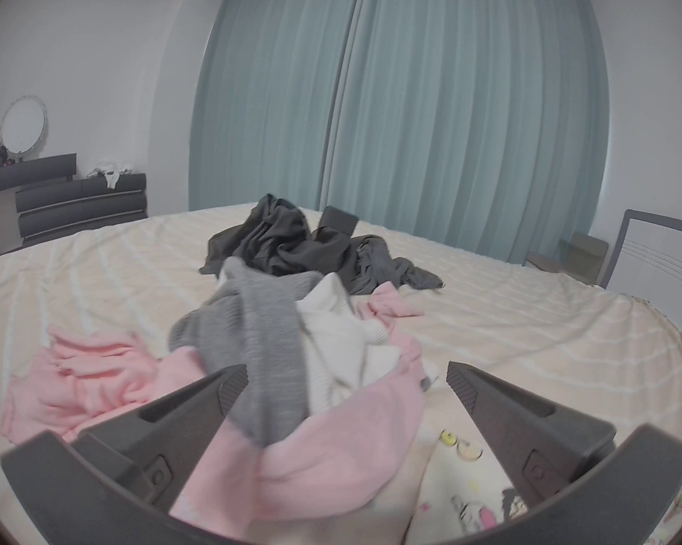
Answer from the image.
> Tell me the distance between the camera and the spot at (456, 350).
It's 276 mm away.
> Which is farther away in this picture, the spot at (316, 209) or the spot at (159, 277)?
I'd go with the spot at (316, 209).
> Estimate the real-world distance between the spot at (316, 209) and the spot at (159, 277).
That's roughly 1197 mm.
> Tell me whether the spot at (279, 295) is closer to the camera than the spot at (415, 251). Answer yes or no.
Yes
